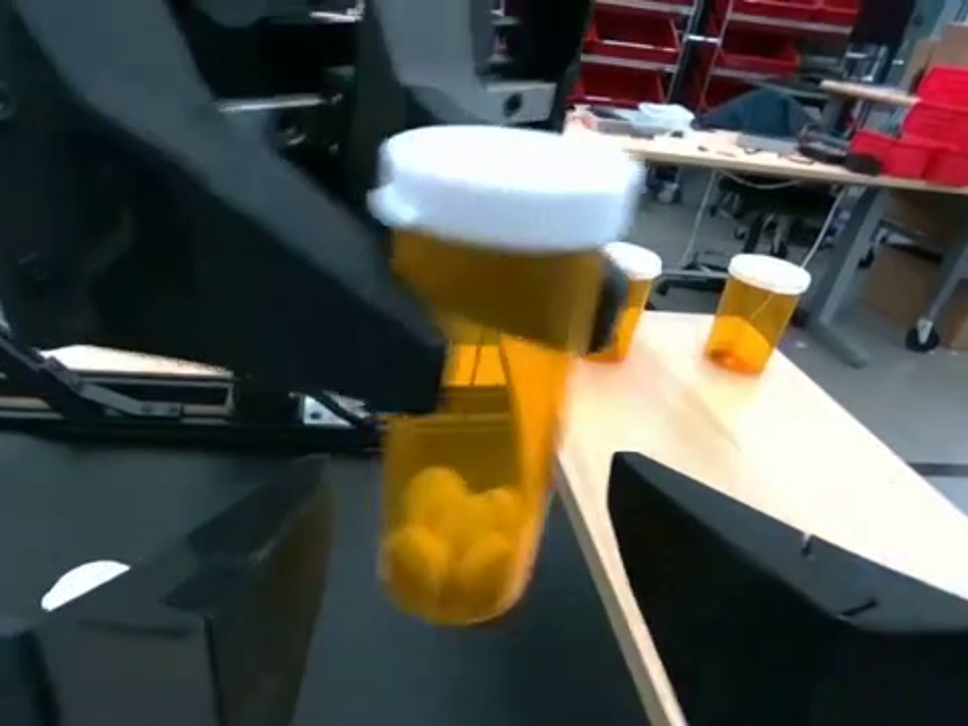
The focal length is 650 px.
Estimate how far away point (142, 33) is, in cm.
8.9
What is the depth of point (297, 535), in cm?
8.1
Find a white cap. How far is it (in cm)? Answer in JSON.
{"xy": [495, 188], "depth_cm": 6.6}
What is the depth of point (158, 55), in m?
0.089
